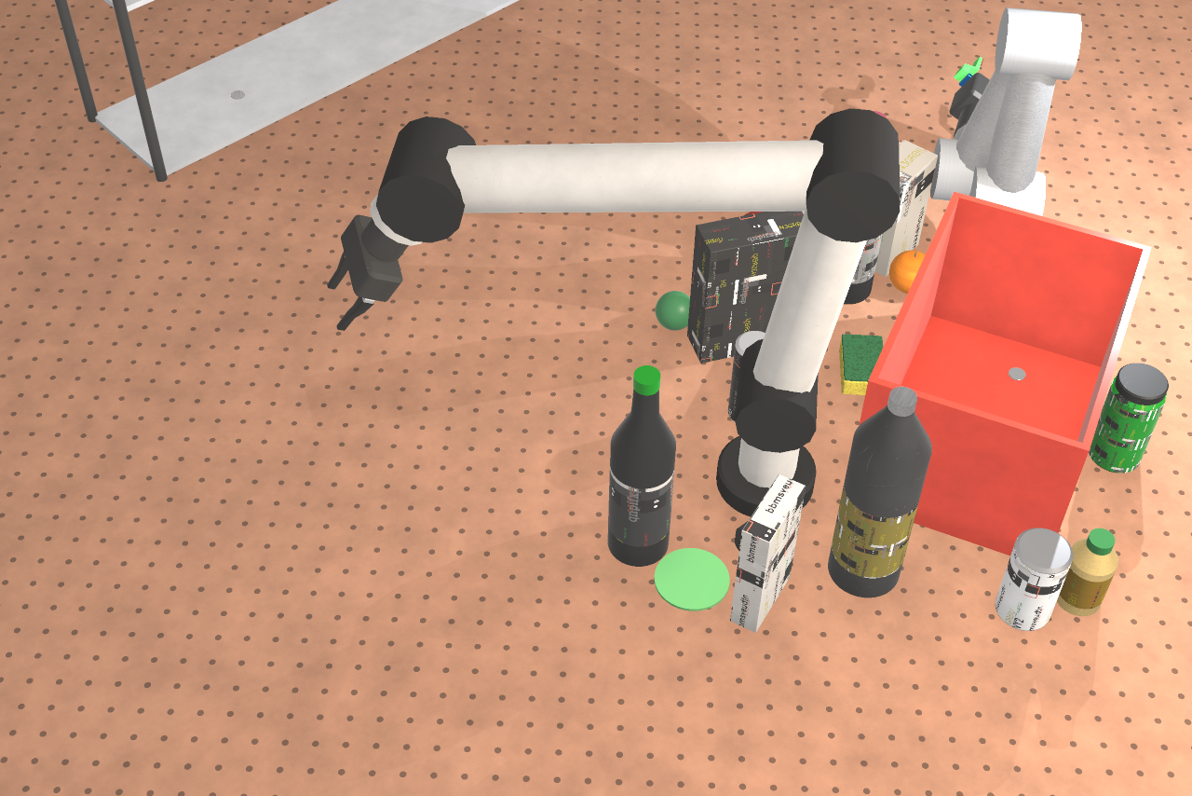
Prompt: Between the spot at 983,144 and the bottle at 880,498, which is further from where the shot was taken?
Response: the spot at 983,144

Prompt: Now determine: the spot at 1046,153 or the can at 1034,579, which is farther from the camera?
Response: the spot at 1046,153

Prompt: I'm trying to figure out if the jar at 1129,418 or the spot at 459,274 is closer to the camera. Which?
Response: the jar at 1129,418

Prompt: How far is it from the sponge at 858,361 over to the can at 1034,579 (feet)?
Response: 1.5ft

